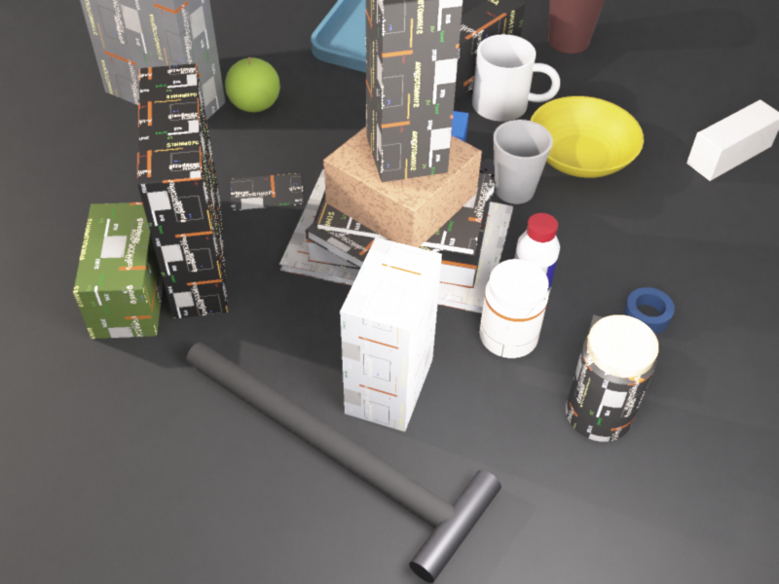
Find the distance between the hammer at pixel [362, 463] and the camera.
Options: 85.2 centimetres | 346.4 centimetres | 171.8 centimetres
85.2 centimetres
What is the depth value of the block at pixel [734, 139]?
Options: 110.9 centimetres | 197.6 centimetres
110.9 centimetres
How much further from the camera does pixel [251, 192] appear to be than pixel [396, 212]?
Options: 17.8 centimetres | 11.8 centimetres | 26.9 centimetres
17.8 centimetres
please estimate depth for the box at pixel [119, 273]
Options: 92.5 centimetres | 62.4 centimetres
92.5 centimetres
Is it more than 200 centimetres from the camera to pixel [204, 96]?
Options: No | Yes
No
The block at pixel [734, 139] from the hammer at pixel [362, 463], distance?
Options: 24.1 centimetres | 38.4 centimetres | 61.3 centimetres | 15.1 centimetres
61.3 centimetres
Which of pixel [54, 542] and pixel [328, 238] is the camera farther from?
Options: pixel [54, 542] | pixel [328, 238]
pixel [328, 238]
